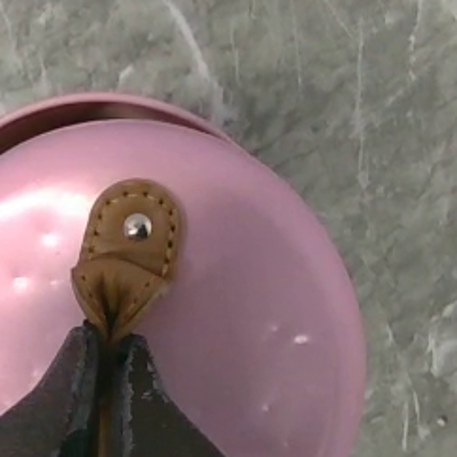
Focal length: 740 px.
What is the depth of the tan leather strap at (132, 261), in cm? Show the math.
Actual size ≈ 1.9 cm
Endpoints: (82, 246), (174, 274)
Size in the image = √((174 − 82)² + (274 − 246)²) = 96 px
Depth = focal length × actual size / size in the image = 740 × 1.9 / 96 = 14.6 cm
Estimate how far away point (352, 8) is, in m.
0.34
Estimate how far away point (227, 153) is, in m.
0.16
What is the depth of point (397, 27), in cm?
34.2
